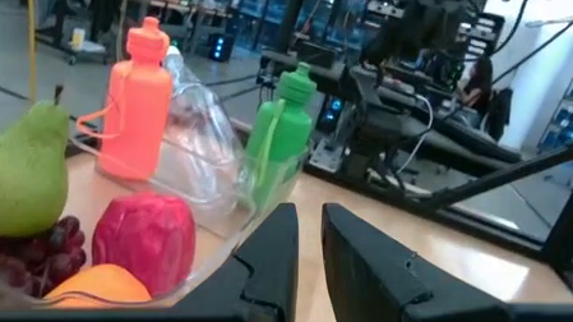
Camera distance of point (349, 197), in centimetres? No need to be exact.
Around 71 centimetres.
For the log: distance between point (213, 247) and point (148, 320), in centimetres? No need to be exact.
~43 centimetres
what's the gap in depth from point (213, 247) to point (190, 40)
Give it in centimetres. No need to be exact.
Approximately 448 centimetres.
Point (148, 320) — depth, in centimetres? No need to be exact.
Its depth is about 3 centimetres.
